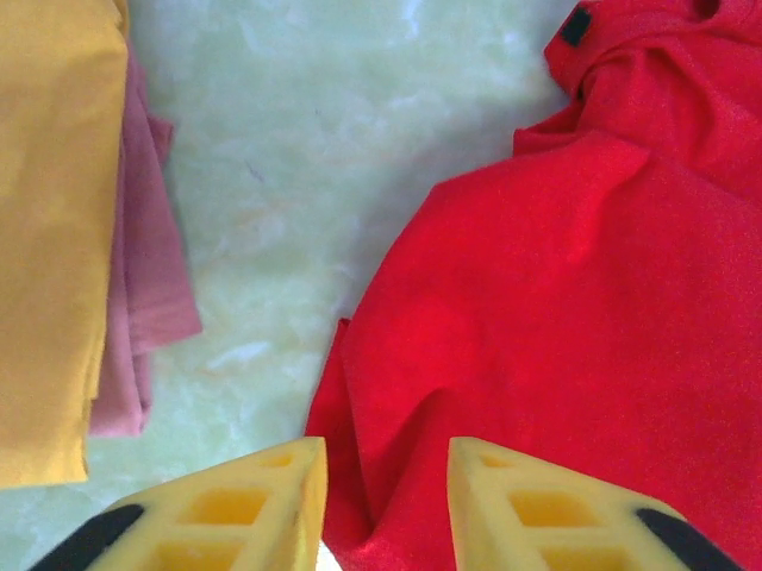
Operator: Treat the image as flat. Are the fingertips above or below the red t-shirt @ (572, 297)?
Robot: Below
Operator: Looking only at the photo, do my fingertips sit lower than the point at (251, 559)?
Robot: No
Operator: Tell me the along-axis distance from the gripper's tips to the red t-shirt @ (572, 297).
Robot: About 0.100 m
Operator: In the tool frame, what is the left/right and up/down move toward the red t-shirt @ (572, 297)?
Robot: 0.077 m to the right and 0.027 m down
